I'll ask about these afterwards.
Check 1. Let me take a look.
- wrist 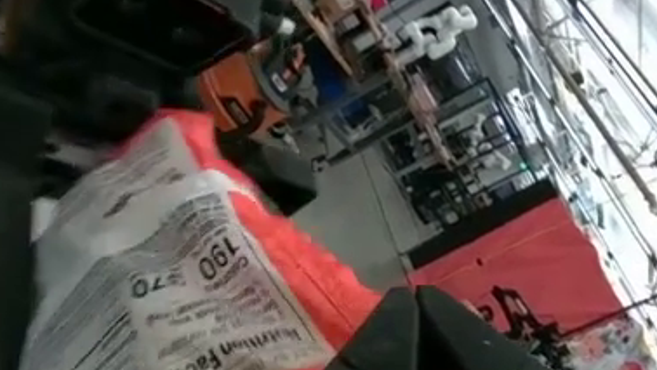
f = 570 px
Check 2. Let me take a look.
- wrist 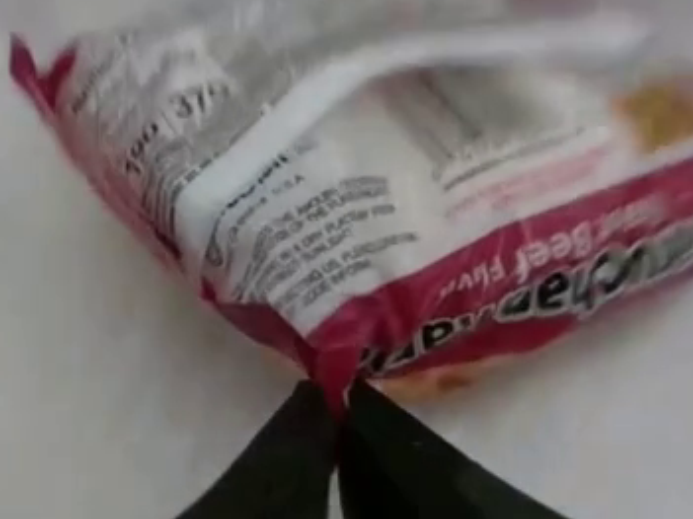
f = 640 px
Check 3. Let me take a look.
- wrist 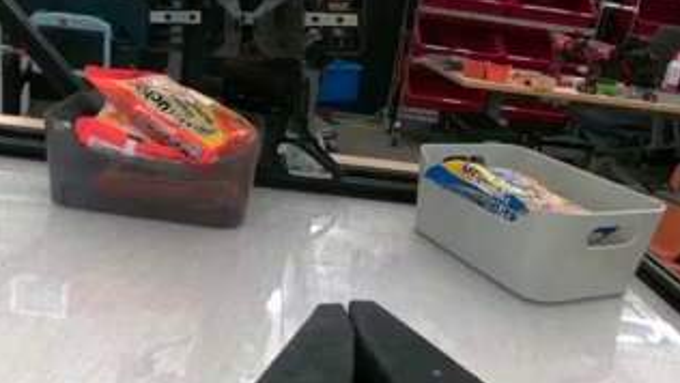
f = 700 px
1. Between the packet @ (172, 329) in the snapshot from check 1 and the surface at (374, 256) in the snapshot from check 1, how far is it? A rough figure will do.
Approximately 14 feet.
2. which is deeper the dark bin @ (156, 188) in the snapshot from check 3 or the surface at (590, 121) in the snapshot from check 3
I'd go with the surface at (590, 121) in the snapshot from check 3.
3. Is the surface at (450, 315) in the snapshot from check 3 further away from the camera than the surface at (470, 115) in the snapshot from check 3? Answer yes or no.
No
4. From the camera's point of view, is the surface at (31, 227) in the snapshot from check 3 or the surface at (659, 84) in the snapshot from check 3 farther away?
It would be the surface at (659, 84) in the snapshot from check 3.
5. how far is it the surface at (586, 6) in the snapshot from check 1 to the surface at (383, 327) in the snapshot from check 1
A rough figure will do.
Estimated: 17 feet.
